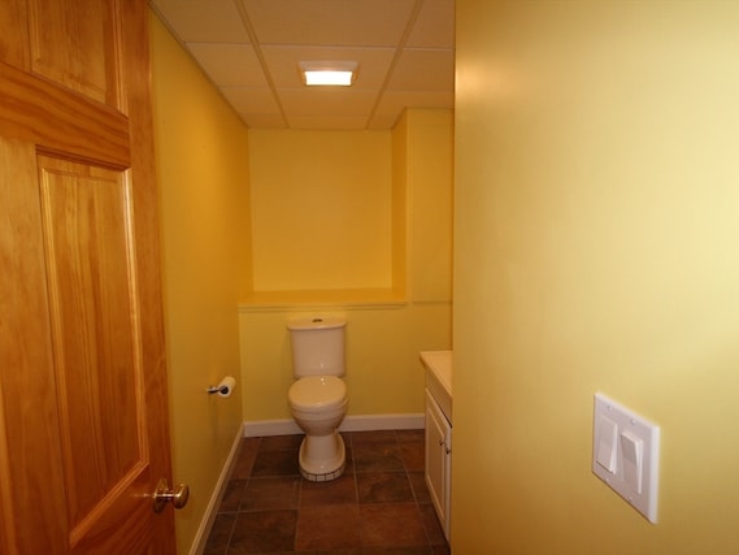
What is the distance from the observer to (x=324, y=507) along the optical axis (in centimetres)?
212

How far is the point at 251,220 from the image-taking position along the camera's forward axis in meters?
3.06

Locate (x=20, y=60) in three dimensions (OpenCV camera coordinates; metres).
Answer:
(-0.50, -0.31, 0.54)

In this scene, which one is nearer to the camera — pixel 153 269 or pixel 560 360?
pixel 560 360

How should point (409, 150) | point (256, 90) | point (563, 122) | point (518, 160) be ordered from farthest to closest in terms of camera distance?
point (409, 150), point (256, 90), point (518, 160), point (563, 122)

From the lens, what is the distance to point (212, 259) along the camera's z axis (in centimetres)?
207

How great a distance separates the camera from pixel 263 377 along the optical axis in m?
2.80

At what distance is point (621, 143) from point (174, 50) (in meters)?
1.75

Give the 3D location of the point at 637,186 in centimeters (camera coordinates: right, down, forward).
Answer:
(36, -12, 52)

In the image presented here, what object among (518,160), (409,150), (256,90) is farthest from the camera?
(409,150)

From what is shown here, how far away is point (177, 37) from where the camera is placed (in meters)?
1.60

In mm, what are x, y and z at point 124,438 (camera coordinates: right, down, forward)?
(-509, 334, 790)

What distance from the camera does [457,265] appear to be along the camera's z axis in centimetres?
119

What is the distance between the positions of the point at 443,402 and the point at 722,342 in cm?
137

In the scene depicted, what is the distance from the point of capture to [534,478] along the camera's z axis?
2.64 feet

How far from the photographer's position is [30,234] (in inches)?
22.0

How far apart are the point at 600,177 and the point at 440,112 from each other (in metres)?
2.28

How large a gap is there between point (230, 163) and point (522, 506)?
2402 mm

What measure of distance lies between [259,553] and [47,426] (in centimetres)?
163

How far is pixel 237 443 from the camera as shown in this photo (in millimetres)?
2598

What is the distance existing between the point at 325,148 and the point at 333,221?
1.90 ft

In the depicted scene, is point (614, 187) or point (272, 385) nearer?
point (614, 187)

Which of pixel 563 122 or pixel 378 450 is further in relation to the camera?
pixel 378 450
